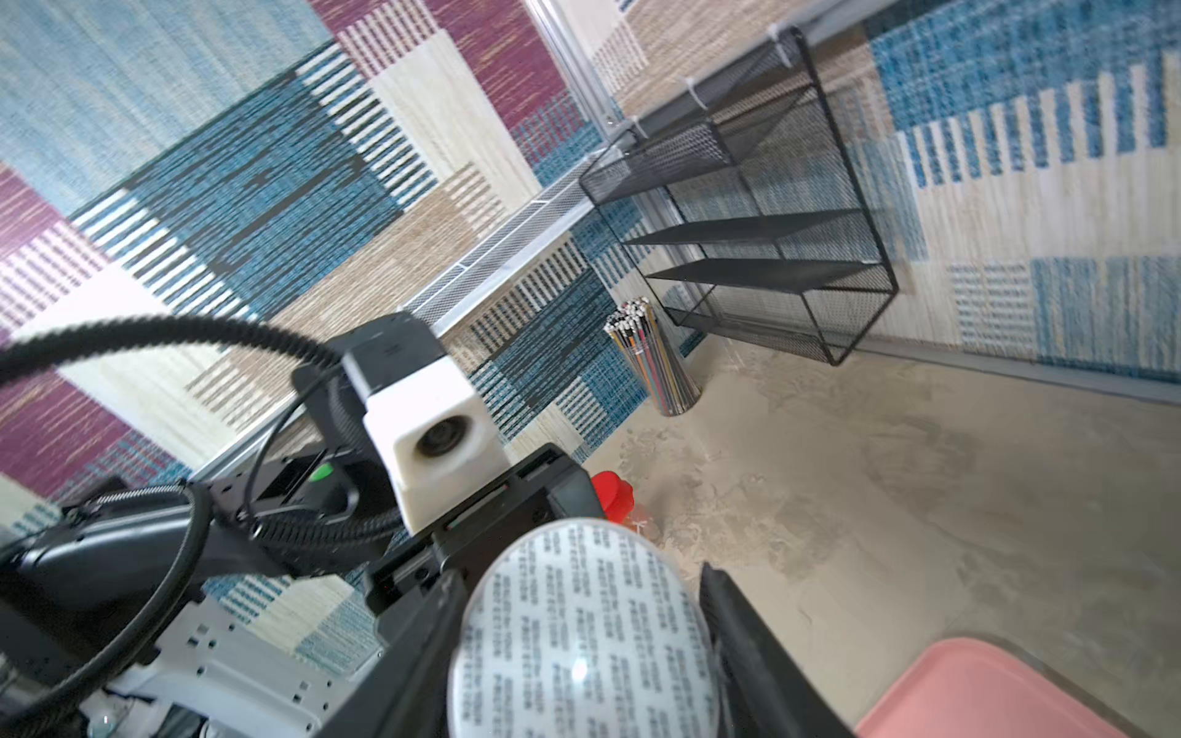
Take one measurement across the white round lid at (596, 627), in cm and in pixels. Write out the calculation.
Real size ≈ 4.9 cm
Opposite edges: (463, 627), (705, 627)
Size in the image = 705 - 463 = 242 px
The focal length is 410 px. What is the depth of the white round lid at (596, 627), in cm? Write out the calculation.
Depth = focal length × real size / size in the image = 410 × 4.9 / 242 = 8.3 cm
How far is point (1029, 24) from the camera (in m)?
0.304
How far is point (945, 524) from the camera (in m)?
0.376
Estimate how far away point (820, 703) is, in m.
0.061
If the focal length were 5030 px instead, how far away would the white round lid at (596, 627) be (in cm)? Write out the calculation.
Depth = focal length × real size / size in the image = 5030 × 4.9 / 242 = 101.8 cm
